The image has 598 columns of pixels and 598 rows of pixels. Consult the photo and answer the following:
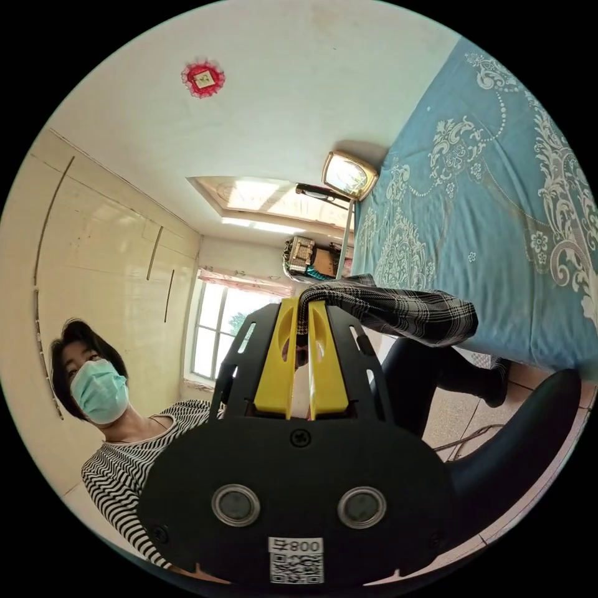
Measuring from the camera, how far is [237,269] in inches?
151.07

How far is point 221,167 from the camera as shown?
136.0 centimetres

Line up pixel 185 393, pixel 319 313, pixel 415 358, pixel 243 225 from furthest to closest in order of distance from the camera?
pixel 185 393 → pixel 243 225 → pixel 415 358 → pixel 319 313

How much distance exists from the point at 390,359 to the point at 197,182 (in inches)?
106.29

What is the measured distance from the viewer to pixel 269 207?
7.669 ft

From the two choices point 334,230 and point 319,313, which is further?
point 334,230

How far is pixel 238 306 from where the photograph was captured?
413.6 centimetres

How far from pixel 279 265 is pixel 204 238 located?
2045mm

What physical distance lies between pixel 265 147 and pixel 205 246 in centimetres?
340.5

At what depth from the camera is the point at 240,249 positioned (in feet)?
12.498

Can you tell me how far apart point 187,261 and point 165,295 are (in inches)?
37.49

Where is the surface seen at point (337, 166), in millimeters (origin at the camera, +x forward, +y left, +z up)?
(1121, -287, 1097)

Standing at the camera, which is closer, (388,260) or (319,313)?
(319,313)

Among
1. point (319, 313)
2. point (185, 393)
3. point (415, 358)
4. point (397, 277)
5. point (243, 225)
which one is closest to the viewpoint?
point (319, 313)

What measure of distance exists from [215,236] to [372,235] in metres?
3.903

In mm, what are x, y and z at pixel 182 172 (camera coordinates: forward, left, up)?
(1385, 1362, 1512)

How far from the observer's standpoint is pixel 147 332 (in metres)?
2.639

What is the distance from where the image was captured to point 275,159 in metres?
1.237

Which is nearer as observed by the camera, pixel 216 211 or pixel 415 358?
pixel 415 358

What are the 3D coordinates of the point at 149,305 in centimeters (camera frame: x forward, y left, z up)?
(260.3, 291.2, -1.8)

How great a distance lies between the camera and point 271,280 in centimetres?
384.0

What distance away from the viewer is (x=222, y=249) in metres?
3.808

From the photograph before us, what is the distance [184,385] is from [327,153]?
221.82 inches
